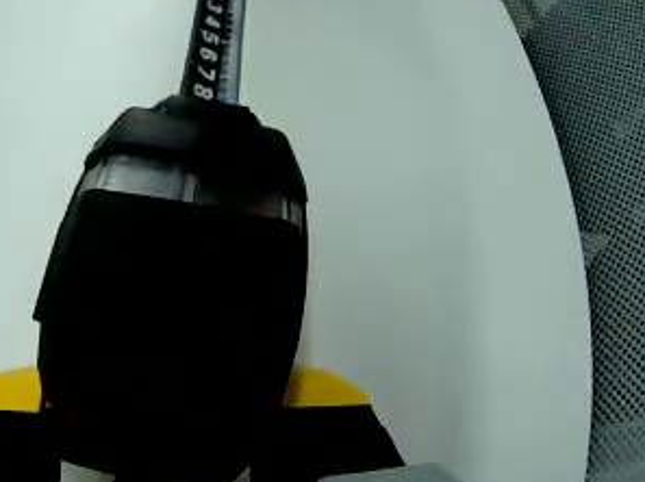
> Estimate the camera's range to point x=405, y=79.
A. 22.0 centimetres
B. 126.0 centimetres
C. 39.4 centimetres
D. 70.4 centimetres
A
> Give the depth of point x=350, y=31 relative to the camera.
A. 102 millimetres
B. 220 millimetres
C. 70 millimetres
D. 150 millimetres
B
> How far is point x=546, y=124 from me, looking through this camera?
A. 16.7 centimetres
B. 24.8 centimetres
B
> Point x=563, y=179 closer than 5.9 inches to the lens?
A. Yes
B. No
B
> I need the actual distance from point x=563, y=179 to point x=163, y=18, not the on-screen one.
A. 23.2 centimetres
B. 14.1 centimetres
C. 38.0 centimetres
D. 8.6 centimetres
A
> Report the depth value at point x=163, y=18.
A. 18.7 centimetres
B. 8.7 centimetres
A
